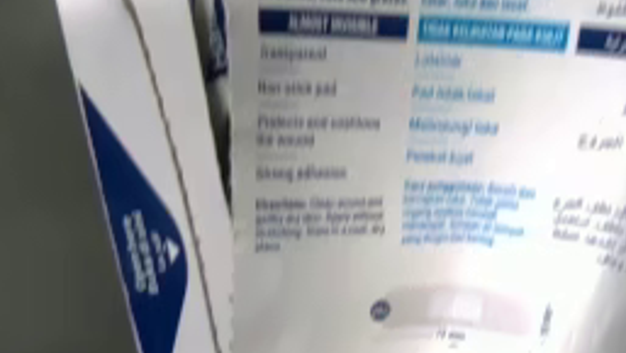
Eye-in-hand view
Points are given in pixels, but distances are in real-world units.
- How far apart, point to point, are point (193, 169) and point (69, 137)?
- They're about 3.7 centimeters apart.
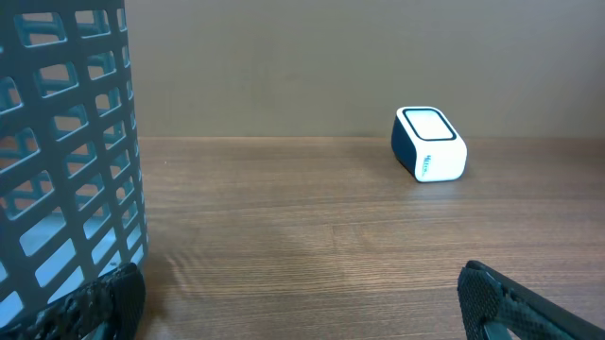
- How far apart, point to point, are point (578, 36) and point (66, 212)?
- They're about 80.3 centimeters apart.
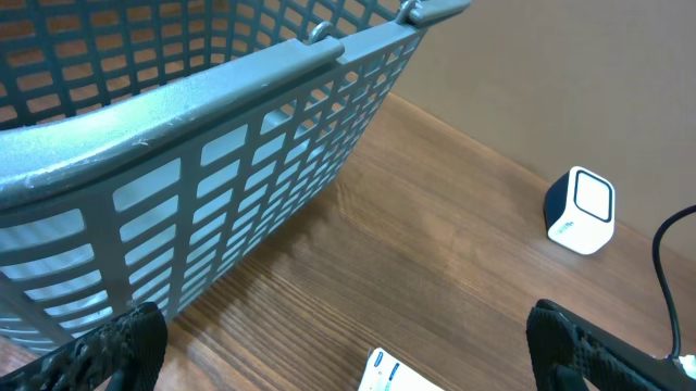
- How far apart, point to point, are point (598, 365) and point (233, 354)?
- They're about 31.0 centimeters apart.
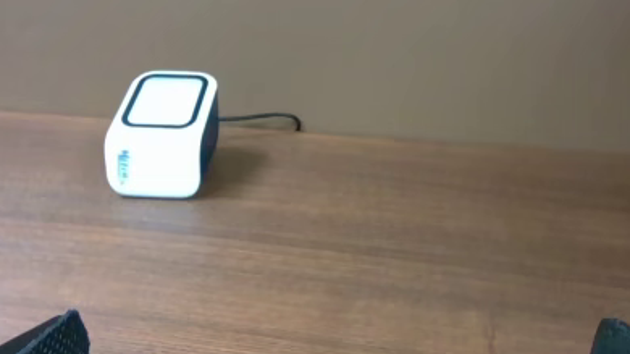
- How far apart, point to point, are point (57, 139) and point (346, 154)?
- They're about 33.8 centimeters apart.
